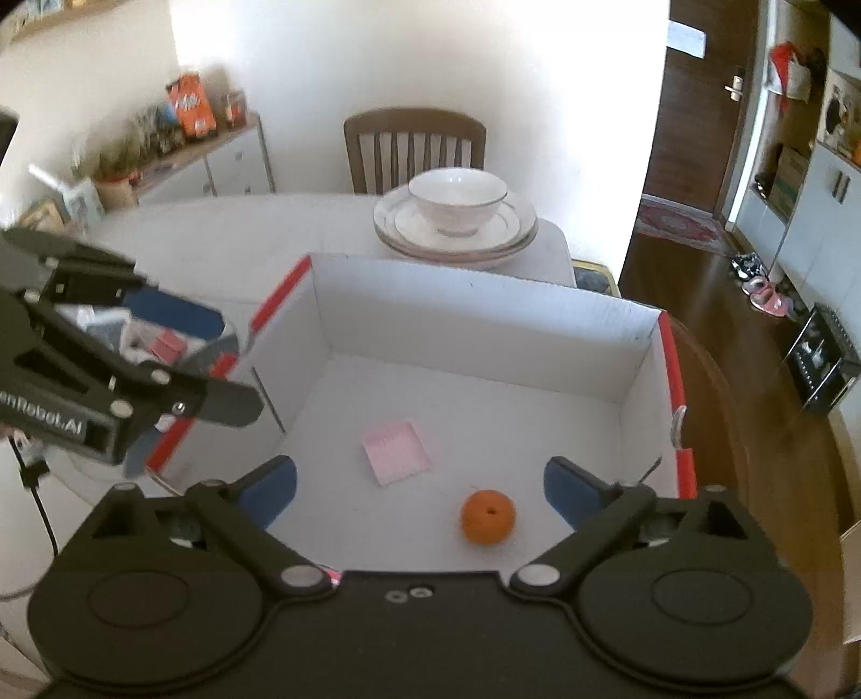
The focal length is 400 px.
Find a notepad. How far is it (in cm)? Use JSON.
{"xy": [397, 452], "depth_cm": 29.6}
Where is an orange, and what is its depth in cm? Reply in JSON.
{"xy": [487, 516], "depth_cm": 23.6}
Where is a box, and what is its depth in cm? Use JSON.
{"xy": [485, 323], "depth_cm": 30.4}
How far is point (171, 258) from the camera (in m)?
0.549
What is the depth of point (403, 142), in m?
1.102
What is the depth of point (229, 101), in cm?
102.8
